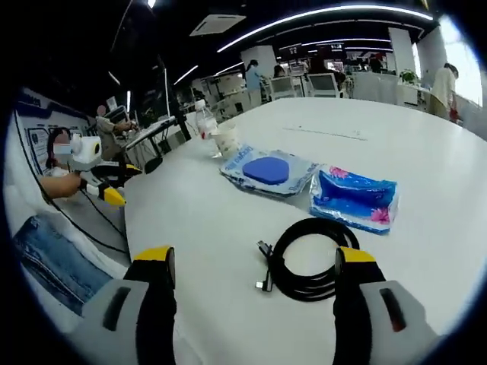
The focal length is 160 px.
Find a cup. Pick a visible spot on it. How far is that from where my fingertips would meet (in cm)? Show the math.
Where the fingertips would meet: at (264, 243), depth ~ 12.8 cm
Cup: at (225, 136), depth ~ 39.2 cm
Forward = object depth - fingertip depth = 39.2 - 12.8 = 26.4 cm
Right of the fingertips ~ -7.7 cm
Down from the fingertips ~ -15.9 cm
Total distance = sqrt(forward**2 + right**2 + down**2) = sqrt(26.4**2 + (-7.7)**2 + (-15.9)**2) = 31.8 cm
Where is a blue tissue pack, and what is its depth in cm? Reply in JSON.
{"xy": [348, 198], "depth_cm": 20.7}
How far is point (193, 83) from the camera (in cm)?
467.9
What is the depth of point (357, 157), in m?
0.297
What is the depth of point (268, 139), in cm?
48.8
